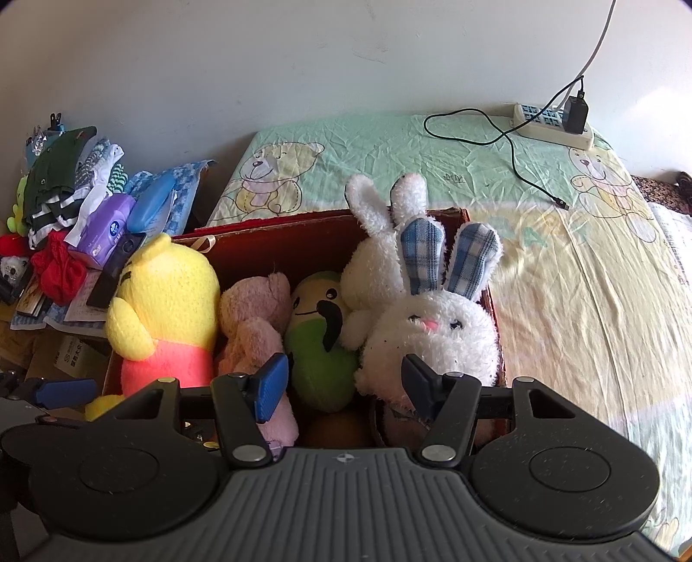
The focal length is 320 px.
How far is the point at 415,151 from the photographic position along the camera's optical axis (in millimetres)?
514

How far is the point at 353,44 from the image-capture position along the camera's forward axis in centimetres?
48.1

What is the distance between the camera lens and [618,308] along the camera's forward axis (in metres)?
0.300

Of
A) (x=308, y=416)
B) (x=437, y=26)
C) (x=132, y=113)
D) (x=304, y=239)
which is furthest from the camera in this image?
(x=132, y=113)

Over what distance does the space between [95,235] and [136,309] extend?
0.422 metres

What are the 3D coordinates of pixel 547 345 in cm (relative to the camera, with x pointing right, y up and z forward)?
(21.9, -7.1, 29.8)

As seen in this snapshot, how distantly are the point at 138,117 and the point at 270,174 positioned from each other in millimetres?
443

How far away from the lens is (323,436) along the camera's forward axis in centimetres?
23.5

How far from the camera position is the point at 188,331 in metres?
0.222

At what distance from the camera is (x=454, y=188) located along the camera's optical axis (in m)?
0.451

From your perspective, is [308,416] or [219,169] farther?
[219,169]

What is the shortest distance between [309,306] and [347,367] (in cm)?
6.3

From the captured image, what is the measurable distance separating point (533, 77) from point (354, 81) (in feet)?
1.213

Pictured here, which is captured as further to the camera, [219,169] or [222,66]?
[219,169]

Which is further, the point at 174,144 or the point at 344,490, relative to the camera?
the point at 174,144

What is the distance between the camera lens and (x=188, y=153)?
700 millimetres

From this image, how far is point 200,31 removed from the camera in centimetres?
44.3

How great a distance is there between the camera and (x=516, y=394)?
7.8 centimetres

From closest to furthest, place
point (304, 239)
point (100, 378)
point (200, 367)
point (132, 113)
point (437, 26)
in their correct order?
point (200, 367)
point (304, 239)
point (437, 26)
point (132, 113)
point (100, 378)

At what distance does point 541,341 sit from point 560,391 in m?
0.060

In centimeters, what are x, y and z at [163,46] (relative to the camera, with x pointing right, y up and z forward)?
(-38.2, 48.9, 45.6)

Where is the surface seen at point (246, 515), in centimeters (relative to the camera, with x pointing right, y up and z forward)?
(-1.5, -3.6, 3.8)

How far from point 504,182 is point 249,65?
52.6 cm
